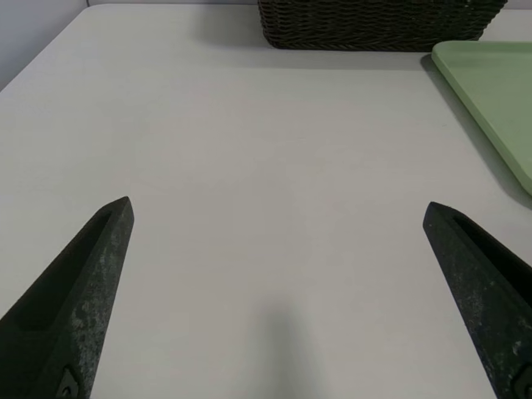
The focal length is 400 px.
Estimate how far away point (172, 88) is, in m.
0.367
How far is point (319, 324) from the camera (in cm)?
19.3
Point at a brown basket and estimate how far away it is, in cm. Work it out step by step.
Position in the image: (330, 25)
Edge pixels: (262, 25), (486, 25)
Size in pixels = 486 - 262 = 224 px
Physical size ≈ 23.4 cm
Distance from the camera = focal length * physical size / size in pixels = 400 * 23.4 / 224 = 41.8 cm
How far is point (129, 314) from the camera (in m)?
0.197
